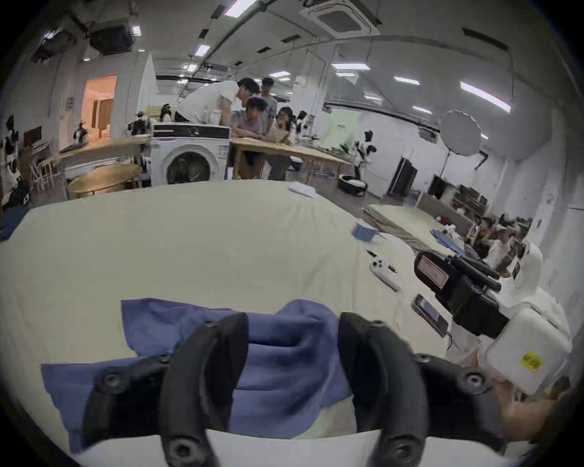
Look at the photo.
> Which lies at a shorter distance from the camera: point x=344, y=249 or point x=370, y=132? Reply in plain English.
Of point x=344, y=249 and point x=370, y=132, nearest the camera position is point x=344, y=249.
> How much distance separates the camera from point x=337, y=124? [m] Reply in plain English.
From where the picture was taken, point x=337, y=124 is about 4.54 metres away.
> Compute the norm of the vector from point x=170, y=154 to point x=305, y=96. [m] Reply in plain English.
The 3D distance between point x=170, y=154 and point x=305, y=96 comes to 6.26 metres.
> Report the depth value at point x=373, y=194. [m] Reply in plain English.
Along the camera's viewing axis, point x=373, y=194 is 4.52 metres out.
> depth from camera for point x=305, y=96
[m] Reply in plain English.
The depth of point x=305, y=96 is 5.22 metres.
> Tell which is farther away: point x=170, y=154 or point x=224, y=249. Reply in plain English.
Given point x=170, y=154 and point x=224, y=249, the farther one from the lens is point x=170, y=154.
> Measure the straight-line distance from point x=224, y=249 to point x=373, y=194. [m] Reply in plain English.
In the real scene, point x=224, y=249 and point x=373, y=194 are separated by 4.86 metres, point to point.
